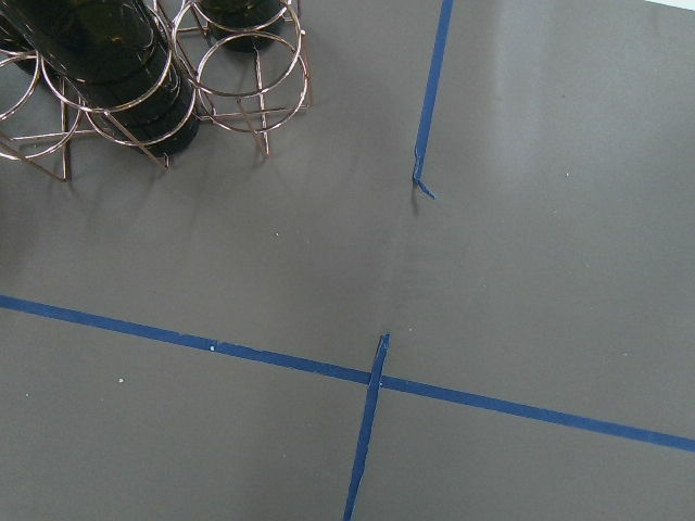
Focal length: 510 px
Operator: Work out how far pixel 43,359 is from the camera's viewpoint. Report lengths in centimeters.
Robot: ~41.7 centimeters
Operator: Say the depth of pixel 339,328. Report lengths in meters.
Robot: ~0.427 meters
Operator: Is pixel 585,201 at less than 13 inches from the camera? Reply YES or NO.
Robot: NO
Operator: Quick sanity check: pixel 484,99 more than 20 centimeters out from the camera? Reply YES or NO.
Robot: YES
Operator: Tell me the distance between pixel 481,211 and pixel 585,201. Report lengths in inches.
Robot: ~3.7 inches
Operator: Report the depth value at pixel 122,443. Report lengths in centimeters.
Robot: ~40.8 centimeters
